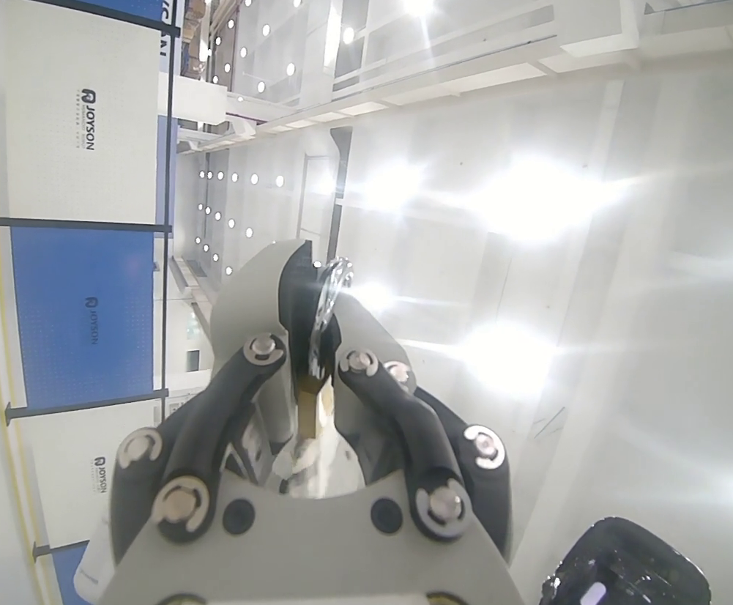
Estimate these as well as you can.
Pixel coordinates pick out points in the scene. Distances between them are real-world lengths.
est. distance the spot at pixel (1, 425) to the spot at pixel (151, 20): 3.13 m
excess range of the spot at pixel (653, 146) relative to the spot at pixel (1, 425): 2.00 m
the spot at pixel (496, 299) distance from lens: 5.91 m
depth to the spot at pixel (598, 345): 4.93 m
